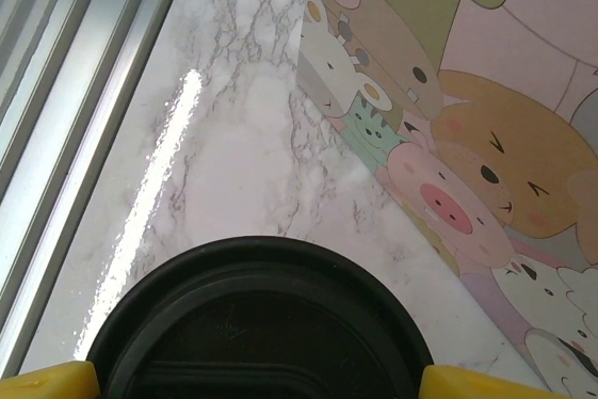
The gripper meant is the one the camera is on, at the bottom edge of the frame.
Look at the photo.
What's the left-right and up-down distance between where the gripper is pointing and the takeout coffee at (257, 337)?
left by 0.000 m, up by 0.010 m
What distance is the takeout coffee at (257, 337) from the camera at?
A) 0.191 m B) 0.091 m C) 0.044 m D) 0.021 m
B)
